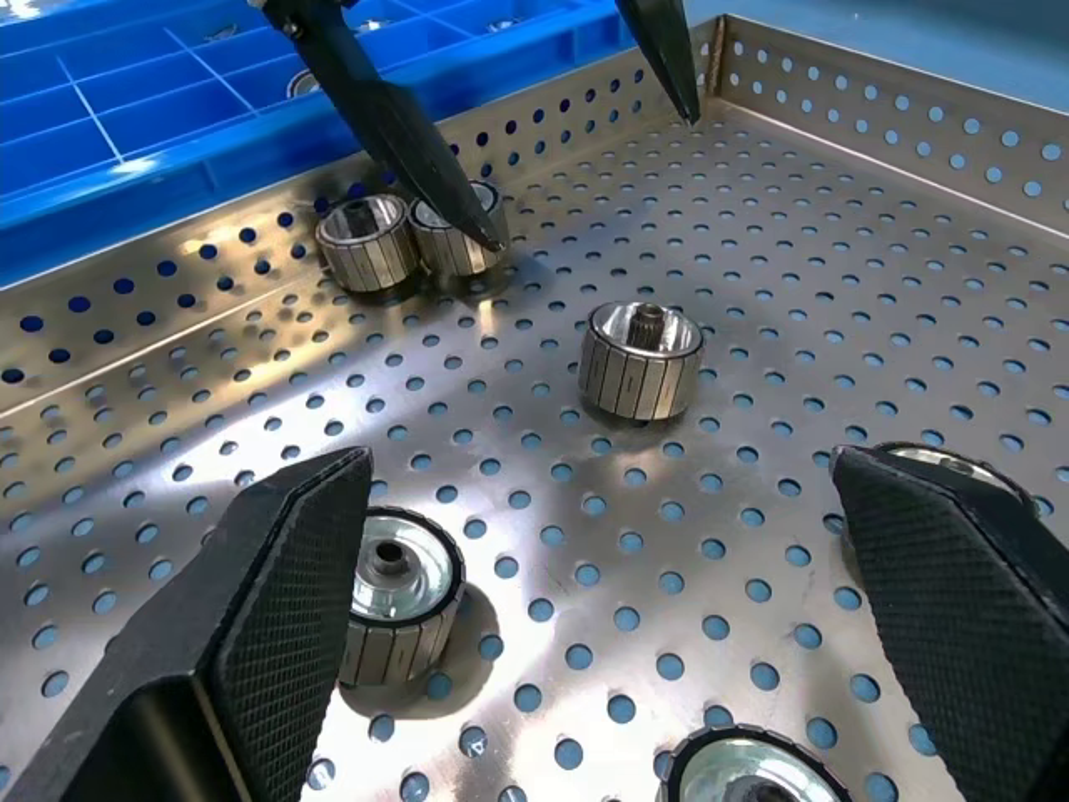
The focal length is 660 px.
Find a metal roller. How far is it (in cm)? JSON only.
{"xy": [640, 360], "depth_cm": 18.4}
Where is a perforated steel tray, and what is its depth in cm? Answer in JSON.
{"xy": [665, 588], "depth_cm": 16.7}
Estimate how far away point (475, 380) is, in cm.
22.3
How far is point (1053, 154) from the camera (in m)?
0.247
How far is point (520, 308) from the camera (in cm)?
24.7
